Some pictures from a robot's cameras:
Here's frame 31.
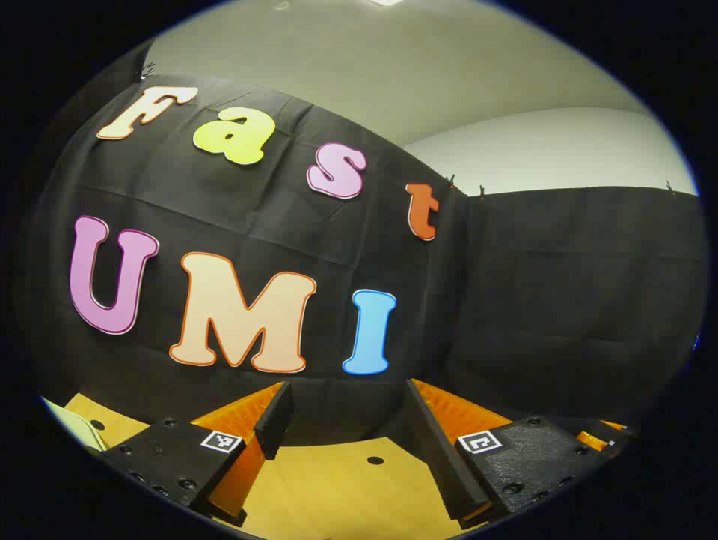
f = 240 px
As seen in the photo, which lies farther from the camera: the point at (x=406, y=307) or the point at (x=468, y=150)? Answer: My answer is the point at (x=468, y=150).
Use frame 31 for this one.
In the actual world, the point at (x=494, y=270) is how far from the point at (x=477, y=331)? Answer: That's roughly 24.8 centimeters.
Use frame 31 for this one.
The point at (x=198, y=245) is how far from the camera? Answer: About 45.9 centimeters from the camera.
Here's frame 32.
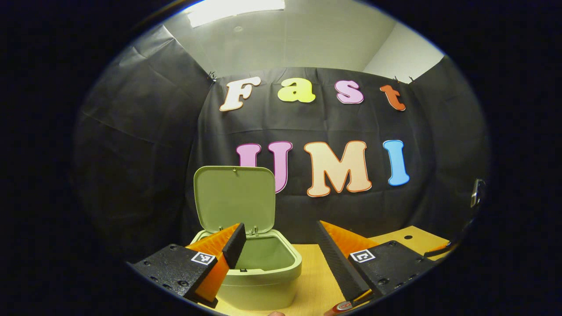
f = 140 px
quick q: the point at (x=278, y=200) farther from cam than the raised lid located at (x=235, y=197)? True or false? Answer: true
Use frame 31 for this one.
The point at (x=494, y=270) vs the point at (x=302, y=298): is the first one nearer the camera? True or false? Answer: false
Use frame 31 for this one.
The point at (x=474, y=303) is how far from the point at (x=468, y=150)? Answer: roughly 108.4 centimeters
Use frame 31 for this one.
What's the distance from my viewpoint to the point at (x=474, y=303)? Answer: Somewhere near 71.9 centimeters.
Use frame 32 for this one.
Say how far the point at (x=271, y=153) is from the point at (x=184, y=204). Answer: 62.7 centimeters or so.
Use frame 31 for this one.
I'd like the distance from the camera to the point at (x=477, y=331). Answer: It's about 66.5 centimeters away.
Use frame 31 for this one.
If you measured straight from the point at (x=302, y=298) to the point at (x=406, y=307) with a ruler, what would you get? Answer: Around 30.0 centimeters.
